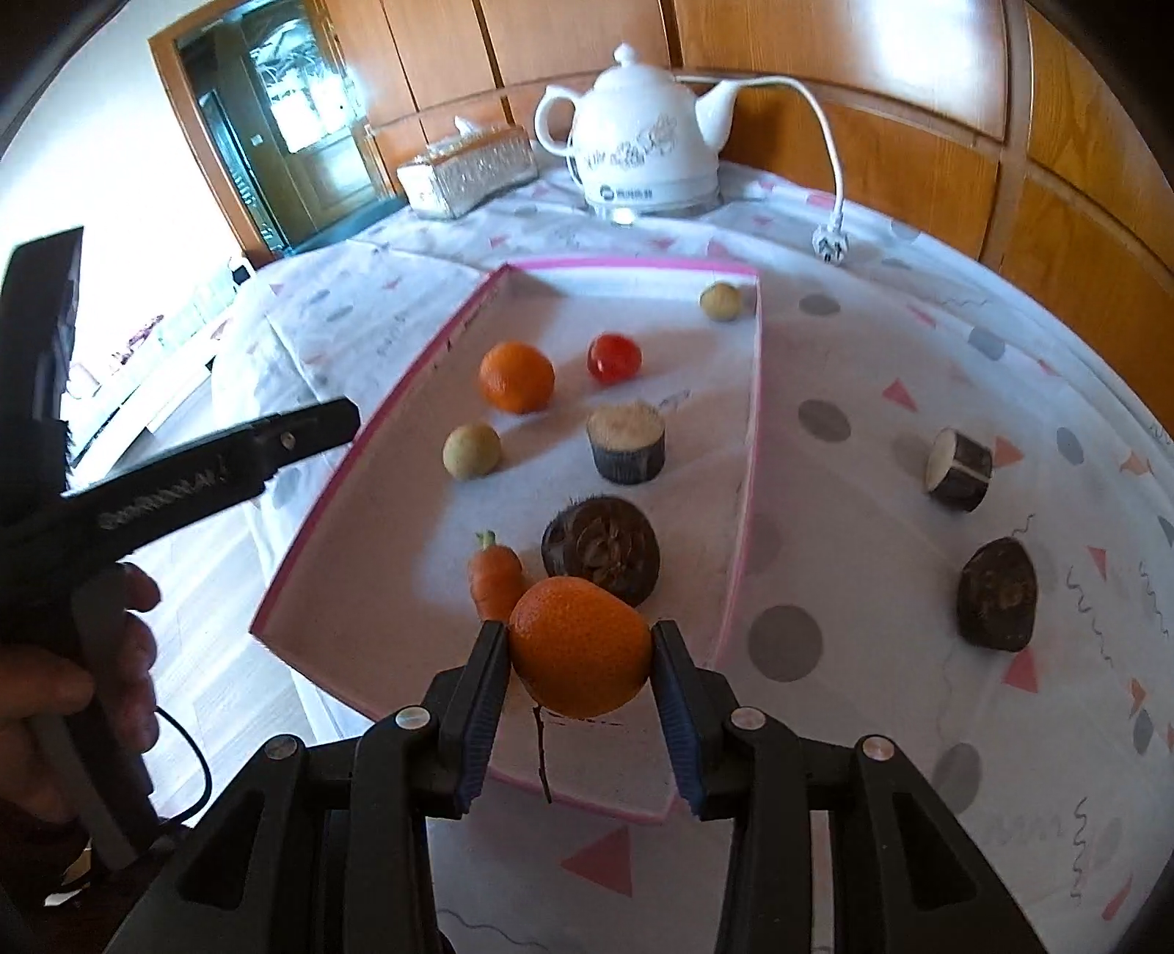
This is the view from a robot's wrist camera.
To fit around the orange located at <580, 647>, the fingers should spread 39 mm.
In this image, the depth of the white teapot is roughly 309 mm.
Between the orange located at <580, 647> and the dark brown fruit located at <601, 541>, the more distant from the lens is the dark brown fruit.
